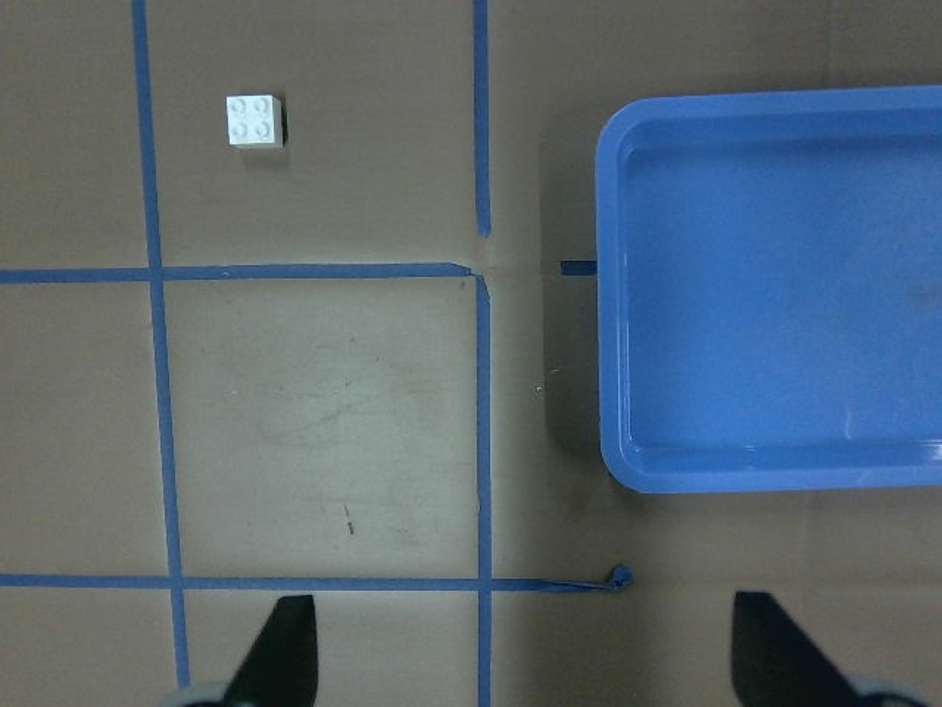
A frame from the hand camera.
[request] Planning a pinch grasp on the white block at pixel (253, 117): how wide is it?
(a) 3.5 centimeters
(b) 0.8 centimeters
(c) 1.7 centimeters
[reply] (a) 3.5 centimeters
